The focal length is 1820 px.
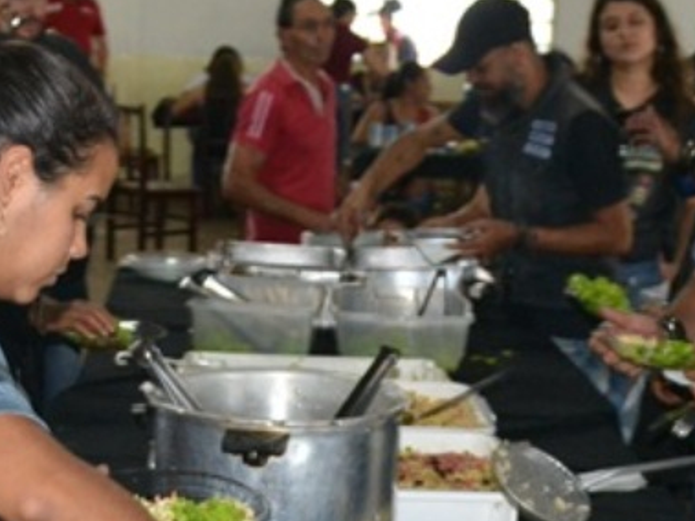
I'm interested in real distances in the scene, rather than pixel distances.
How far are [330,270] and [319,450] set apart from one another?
1.94 m

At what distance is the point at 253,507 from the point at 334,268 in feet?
6.55

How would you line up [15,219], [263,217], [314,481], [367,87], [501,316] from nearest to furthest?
[15,219]
[314,481]
[501,316]
[263,217]
[367,87]

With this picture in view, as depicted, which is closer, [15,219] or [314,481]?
[15,219]

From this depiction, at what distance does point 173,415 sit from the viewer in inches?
81.0

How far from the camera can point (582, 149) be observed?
440cm

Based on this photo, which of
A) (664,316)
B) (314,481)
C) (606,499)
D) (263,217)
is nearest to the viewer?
(314,481)

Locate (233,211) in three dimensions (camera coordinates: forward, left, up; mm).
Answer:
(12565, 781, 333)

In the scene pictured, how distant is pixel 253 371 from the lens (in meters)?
2.30

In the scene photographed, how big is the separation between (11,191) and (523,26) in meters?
3.11

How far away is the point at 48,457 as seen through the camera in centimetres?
146

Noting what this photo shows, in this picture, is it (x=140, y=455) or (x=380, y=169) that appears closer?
(x=140, y=455)

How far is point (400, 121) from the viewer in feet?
31.1

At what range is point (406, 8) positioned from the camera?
1281 cm

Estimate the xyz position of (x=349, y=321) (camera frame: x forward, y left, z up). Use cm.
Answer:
(333, 0, -11)

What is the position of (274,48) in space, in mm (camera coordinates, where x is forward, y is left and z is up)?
(13003, 519, 1505)

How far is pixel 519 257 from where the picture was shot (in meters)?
4.47

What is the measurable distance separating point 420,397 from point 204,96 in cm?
870

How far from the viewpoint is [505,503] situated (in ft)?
7.41

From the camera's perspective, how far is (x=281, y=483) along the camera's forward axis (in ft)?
6.61

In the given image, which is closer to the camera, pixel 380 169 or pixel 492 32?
pixel 492 32

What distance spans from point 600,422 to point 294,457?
1.33 metres

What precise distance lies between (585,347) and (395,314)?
2.14 ft
